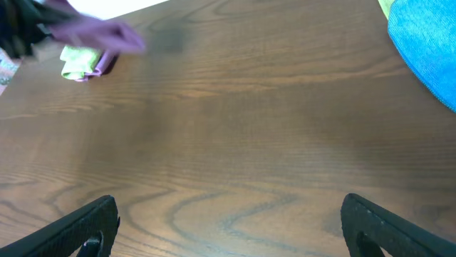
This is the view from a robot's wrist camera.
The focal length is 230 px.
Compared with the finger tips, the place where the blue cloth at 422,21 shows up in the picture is higher.
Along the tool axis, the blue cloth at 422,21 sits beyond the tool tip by 0.30 m.
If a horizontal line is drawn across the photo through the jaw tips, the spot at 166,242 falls below it.
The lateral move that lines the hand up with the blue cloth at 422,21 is 0.28 m to the right.
